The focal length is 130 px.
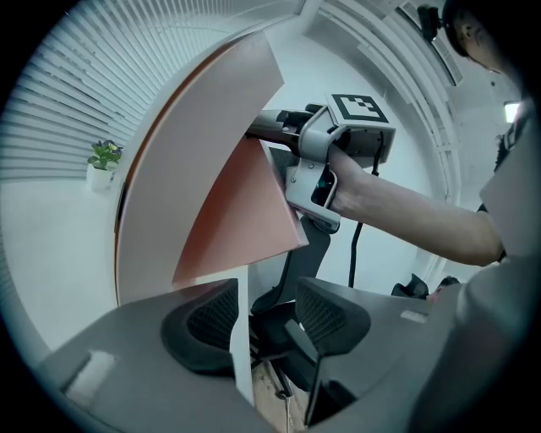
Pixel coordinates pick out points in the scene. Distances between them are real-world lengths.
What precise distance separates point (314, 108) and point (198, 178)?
150mm

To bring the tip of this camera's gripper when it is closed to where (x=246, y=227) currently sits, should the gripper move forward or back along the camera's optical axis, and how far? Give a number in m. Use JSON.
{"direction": "forward", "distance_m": 0.033}

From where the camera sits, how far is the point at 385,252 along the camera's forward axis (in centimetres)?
78.7

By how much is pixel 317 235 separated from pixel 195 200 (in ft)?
2.371

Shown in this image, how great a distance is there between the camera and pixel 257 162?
5.80 inches

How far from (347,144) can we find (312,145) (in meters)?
0.059

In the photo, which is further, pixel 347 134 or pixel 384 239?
pixel 384 239

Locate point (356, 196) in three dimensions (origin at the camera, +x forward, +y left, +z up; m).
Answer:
(0.127, -0.094, 0.020)

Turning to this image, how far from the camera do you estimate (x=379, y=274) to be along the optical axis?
0.768 m

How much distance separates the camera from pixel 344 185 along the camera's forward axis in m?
0.130

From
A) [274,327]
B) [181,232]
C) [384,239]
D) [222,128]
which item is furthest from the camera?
[384,239]

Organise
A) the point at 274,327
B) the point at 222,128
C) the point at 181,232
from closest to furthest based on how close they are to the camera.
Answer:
1. the point at 222,128
2. the point at 181,232
3. the point at 274,327

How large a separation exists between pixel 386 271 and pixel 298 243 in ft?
3.836

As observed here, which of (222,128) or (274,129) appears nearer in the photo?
(222,128)

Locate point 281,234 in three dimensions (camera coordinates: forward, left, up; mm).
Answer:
(130, -9, -20)

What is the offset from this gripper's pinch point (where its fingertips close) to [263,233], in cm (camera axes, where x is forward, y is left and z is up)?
(2.6, 1.8, 3.3)

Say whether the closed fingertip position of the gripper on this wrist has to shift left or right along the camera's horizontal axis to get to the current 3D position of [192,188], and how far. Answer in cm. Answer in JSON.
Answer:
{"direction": "left", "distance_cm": 7.5}

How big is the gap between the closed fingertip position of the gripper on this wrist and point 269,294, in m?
0.638

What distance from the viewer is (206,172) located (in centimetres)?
9.6

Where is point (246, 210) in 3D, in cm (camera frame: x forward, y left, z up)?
(14.3, 3.0, 0.5)

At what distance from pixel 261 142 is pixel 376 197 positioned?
0.514 feet

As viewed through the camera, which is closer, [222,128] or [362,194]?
[222,128]

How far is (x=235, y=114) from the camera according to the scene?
0.085m

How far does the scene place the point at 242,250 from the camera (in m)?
0.135

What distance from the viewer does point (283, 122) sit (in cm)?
12.9

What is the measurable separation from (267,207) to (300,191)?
3.9 cm

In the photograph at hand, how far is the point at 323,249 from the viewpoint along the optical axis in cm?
84.4
